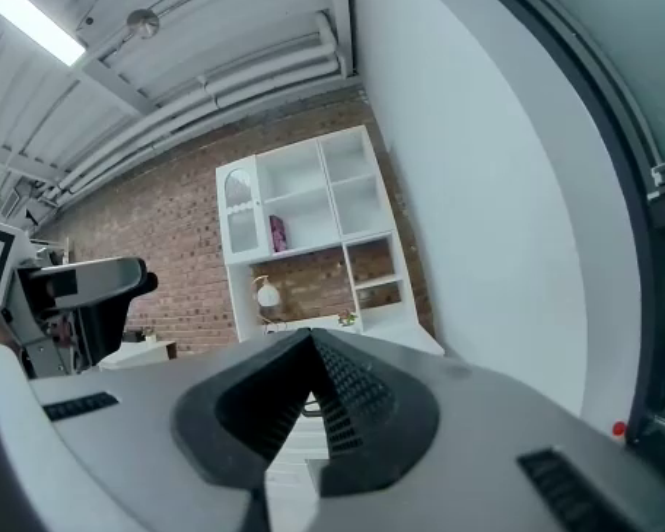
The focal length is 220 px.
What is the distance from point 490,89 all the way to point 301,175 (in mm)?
1286

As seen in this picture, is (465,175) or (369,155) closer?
(465,175)

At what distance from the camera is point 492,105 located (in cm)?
38.8

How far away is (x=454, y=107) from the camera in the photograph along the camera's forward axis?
1.787ft

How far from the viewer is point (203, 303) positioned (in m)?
1.65

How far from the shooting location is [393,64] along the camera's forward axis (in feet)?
2.65

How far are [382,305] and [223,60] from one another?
7.765 feet

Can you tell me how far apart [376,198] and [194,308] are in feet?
5.51

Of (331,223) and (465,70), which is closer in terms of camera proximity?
(465,70)

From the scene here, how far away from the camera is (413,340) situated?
956 mm

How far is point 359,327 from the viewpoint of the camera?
3.978ft

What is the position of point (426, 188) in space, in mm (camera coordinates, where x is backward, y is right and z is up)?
(-1028, 484, 375)

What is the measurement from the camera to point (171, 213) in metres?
1.67

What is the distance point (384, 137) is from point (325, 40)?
839 millimetres

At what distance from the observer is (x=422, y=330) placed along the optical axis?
3.446 ft

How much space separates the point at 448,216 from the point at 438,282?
0.46m

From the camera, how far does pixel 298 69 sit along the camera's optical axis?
1214mm

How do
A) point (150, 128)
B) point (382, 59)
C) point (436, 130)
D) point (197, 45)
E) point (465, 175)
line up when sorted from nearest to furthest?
point (465, 175), point (436, 130), point (382, 59), point (197, 45), point (150, 128)

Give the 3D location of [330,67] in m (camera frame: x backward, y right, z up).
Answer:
(-1.202, 0.018, 1.432)

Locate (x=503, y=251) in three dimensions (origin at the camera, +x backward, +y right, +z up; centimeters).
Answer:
(-57.0, 50.4, 2.3)

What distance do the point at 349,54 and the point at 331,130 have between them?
68.5 cm

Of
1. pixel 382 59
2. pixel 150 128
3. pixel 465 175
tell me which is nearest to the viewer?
pixel 465 175
